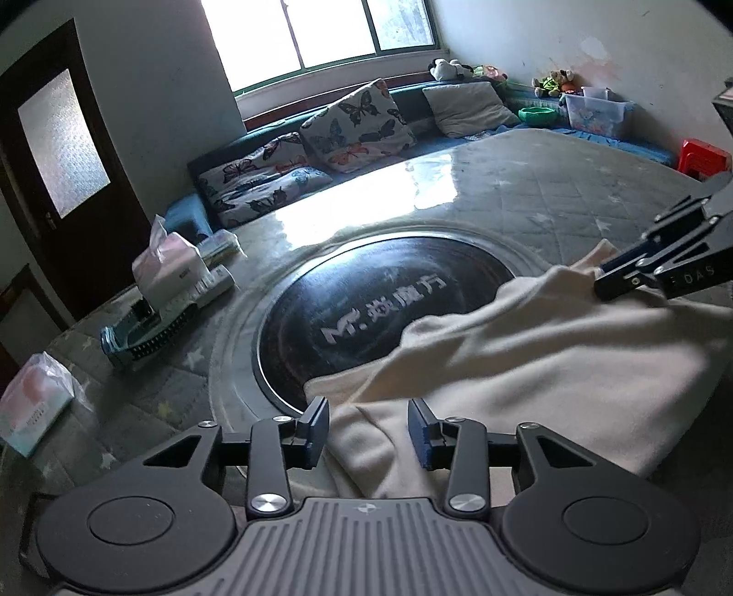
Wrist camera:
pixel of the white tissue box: 167,266
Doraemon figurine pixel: no Doraemon figurine visible
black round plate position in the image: 366,284
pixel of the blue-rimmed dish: no blue-rimmed dish in view
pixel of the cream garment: 526,348
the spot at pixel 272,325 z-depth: 309 mm
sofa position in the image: 197,225
